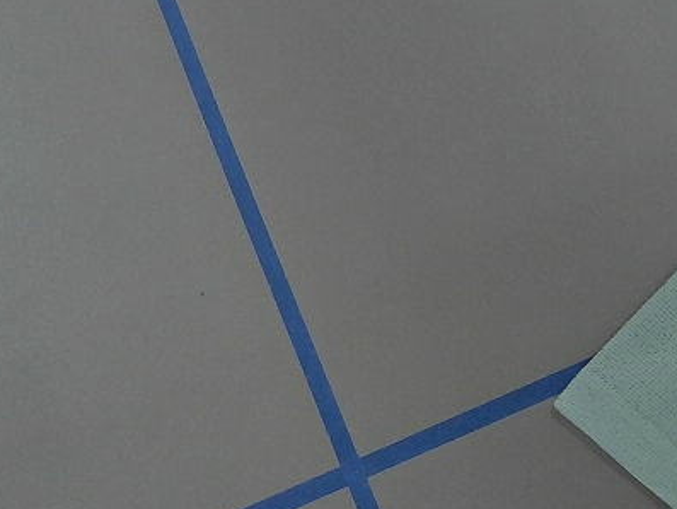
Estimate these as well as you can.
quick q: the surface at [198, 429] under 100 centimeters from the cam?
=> yes
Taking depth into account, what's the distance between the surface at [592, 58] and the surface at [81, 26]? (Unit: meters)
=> approx. 0.288 meters
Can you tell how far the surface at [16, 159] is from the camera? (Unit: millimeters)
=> approx. 451 millimeters
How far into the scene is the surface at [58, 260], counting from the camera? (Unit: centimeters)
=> approx. 43.6 centimeters
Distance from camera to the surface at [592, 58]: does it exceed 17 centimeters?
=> yes
